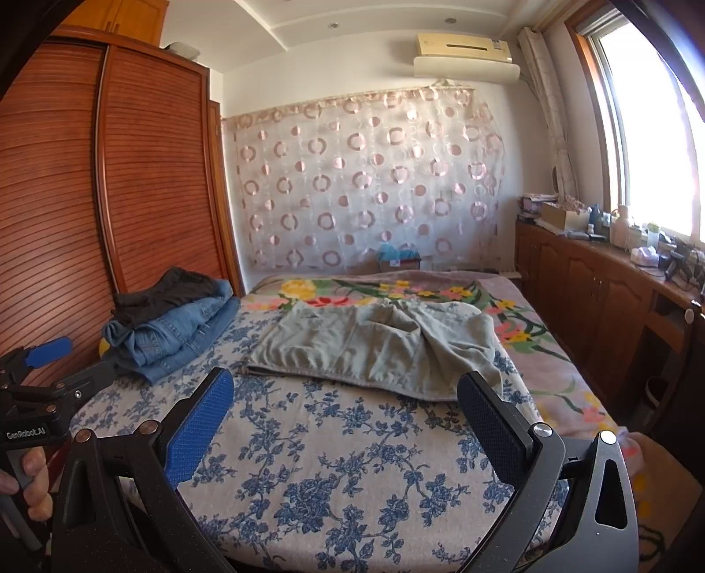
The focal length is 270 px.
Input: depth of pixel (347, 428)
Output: Somewhere near 27.8 centimeters.
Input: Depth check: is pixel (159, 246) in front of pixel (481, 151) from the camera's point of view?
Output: Yep
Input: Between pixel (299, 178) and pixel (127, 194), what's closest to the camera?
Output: Pixel (127, 194).
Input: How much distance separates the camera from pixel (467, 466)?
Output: Roughly 20.5 centimeters.
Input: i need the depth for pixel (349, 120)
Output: Its depth is about 186.6 centimeters.
